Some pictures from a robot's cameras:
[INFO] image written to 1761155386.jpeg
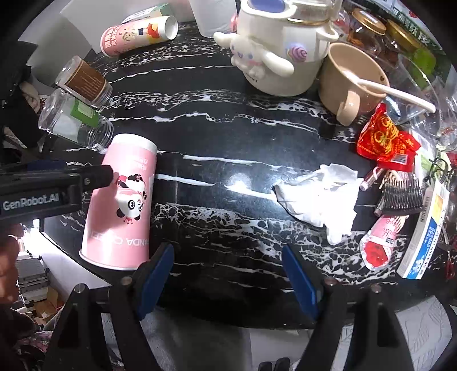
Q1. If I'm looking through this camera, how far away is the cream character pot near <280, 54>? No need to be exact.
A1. Looks like 111 millimeters.

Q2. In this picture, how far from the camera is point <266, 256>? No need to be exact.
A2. Roughly 191 millimeters from the viewpoint.

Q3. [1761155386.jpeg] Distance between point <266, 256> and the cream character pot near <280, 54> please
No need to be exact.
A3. ~211 millimeters

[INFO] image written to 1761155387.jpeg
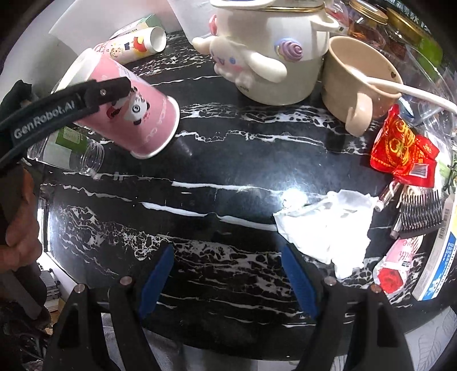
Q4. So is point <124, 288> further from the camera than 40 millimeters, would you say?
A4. yep

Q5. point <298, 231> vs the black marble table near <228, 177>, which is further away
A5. The black marble table near <228, 177> is the farther one.

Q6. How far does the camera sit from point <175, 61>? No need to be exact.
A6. 227 millimeters.

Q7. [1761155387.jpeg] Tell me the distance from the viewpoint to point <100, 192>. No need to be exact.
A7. It's 221 millimeters away.

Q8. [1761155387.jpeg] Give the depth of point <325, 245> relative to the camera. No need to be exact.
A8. 123 millimeters.

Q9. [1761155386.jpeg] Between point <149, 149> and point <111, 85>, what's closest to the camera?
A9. Point <149, 149> is nearer the lens.

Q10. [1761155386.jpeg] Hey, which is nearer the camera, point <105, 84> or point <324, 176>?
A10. Point <324, 176>, by the look of it.

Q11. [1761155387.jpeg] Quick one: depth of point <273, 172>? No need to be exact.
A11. The depth is 172 millimeters.

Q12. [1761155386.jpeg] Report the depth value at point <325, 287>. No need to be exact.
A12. Its depth is about 67 millimeters.

